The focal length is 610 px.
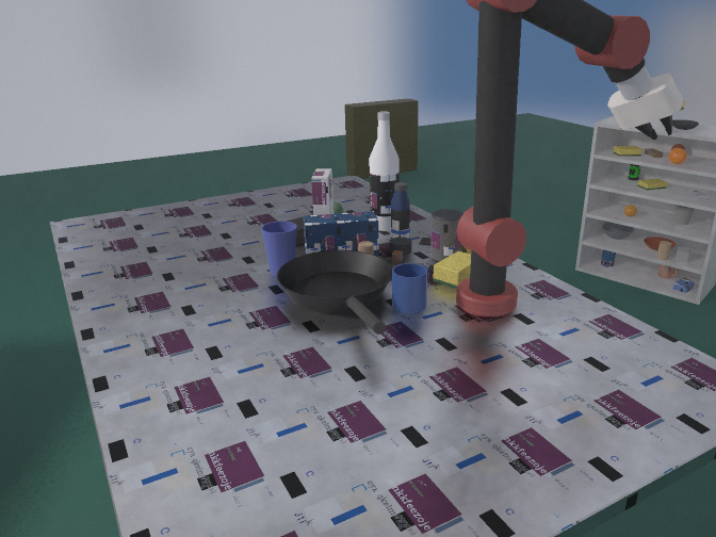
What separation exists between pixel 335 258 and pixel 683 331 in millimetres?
1861

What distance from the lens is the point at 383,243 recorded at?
1532 millimetres

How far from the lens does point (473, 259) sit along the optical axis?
1168 millimetres

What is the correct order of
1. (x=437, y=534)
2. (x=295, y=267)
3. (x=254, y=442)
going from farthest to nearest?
(x=295, y=267)
(x=254, y=442)
(x=437, y=534)

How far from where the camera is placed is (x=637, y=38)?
43.20 inches

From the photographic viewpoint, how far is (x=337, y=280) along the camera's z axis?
132.9 centimetres

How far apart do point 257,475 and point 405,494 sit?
0.195m

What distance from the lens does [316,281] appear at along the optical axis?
132.7 centimetres

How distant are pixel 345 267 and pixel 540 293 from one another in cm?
42.8

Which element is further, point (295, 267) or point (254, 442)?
point (295, 267)

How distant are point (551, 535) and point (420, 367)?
0.376 metres

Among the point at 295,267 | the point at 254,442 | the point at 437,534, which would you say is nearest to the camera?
the point at 437,534

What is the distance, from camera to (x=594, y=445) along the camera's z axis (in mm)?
828

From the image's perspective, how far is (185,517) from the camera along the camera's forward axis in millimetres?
744

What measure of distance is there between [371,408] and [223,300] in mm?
474

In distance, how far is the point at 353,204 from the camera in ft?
5.986

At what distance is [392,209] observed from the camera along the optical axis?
1494 millimetres

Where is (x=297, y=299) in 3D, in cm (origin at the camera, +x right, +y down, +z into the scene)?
(-11.8, 6.2, 120.6)

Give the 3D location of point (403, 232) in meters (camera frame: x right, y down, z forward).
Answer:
(0.112, -0.088, 1.507)

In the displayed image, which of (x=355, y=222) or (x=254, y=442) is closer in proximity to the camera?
(x=254, y=442)

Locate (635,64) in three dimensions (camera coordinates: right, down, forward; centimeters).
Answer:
(52.0, -38.3, 111.7)

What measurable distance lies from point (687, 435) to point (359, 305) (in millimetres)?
563
